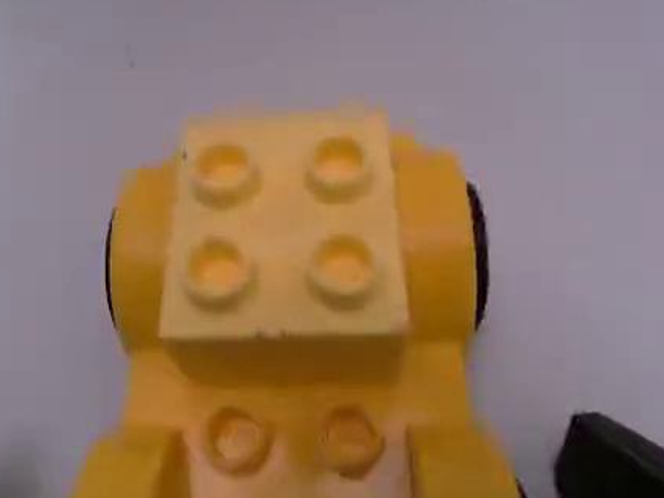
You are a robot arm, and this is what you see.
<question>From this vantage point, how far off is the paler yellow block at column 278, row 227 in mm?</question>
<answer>86 millimeters.</answer>
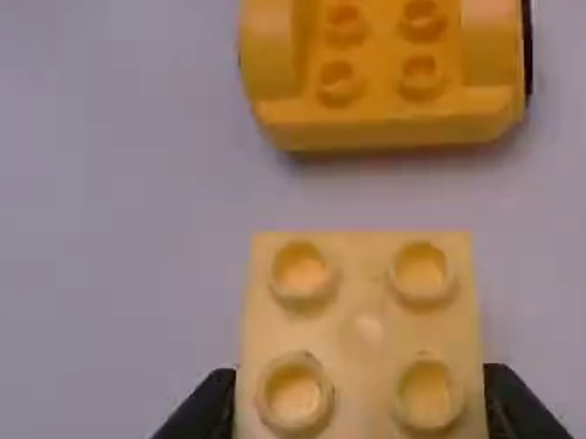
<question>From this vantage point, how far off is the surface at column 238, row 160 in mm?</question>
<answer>156 millimeters.</answer>
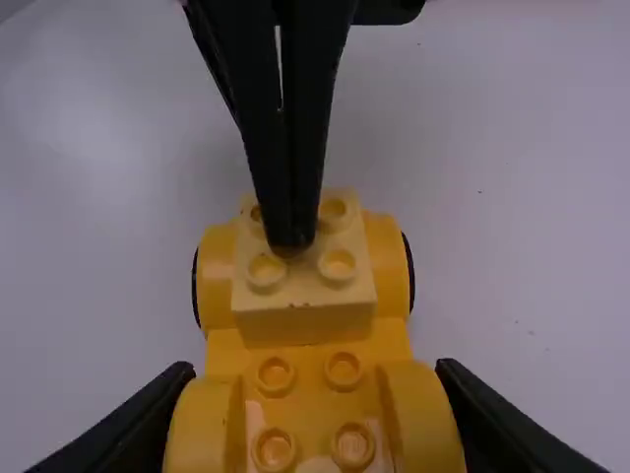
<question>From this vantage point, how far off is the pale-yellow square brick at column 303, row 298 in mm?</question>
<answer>87 millimeters.</answer>
